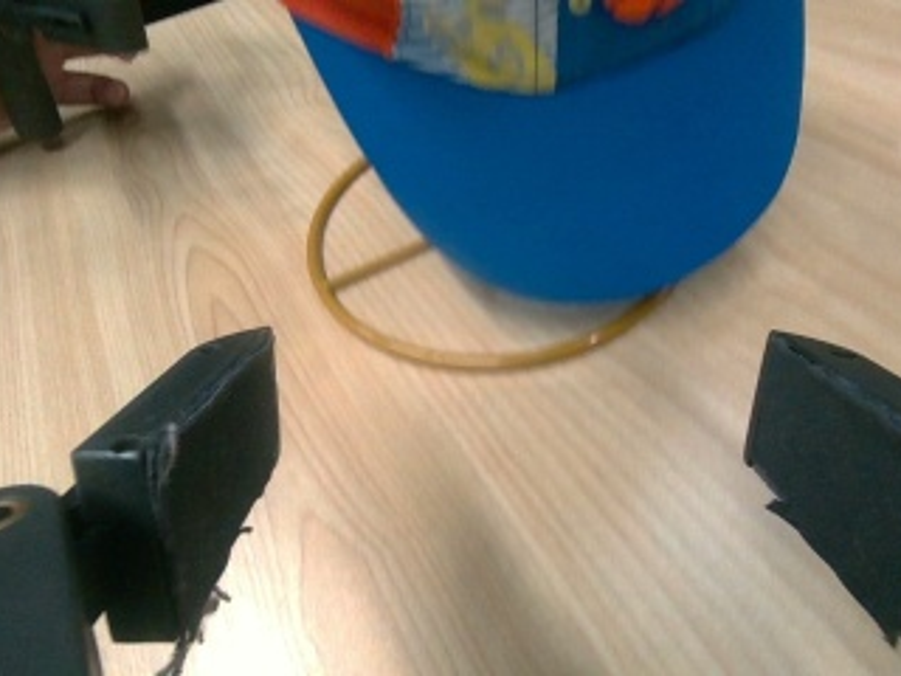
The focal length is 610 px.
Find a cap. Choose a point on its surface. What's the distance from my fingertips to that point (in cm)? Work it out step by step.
Where the fingertips would meet: at (500, 373), depth ~ 11.2 cm
Cap: at (575, 125), depth ~ 16.7 cm
Forward = object depth - fingertip depth = 16.7 - 11.2 = 5.5 cm
Right of the fingertips ~ 2.5 cm
Down from the fingertips ~ -6.5 cm
Distance = sqrt(forward**2 + right**2 + down**2) = sqrt(5.5**2 + 2.5**2 + (-6.5)**2) = 8.9 cm
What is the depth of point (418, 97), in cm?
16.3
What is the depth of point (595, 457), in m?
0.19
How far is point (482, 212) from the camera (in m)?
0.18
